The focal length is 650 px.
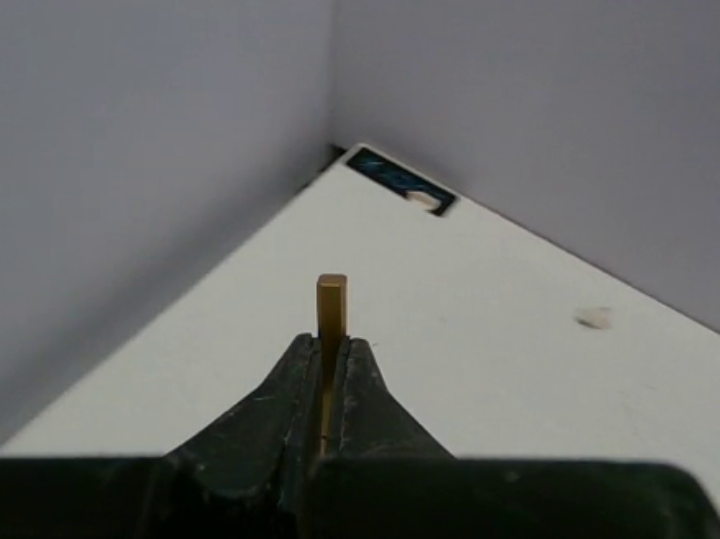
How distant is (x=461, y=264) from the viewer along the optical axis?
0.54m

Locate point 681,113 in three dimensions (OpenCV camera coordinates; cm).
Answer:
(21.5, -10.4, 43.0)

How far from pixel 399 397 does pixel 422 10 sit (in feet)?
0.98

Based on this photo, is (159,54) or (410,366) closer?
(159,54)

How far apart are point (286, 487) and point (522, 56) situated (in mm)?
461

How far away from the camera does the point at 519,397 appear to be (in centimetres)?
46.7

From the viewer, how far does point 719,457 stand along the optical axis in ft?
1.46

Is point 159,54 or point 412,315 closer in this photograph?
point 159,54

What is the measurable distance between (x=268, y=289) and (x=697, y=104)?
33.3 cm

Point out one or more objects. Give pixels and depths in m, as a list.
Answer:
- thin wooden stick [332,303]: 0.146 m

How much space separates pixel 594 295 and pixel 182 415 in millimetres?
337

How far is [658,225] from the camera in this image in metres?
0.49

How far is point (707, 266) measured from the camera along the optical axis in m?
0.48

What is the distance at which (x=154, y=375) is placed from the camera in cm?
45.8

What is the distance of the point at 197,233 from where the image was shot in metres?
0.55

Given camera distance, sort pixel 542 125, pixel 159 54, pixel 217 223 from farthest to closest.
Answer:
pixel 217 223
pixel 542 125
pixel 159 54

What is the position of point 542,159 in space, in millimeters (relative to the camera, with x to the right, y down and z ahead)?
(147, -88, 521)

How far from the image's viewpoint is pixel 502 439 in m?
0.45
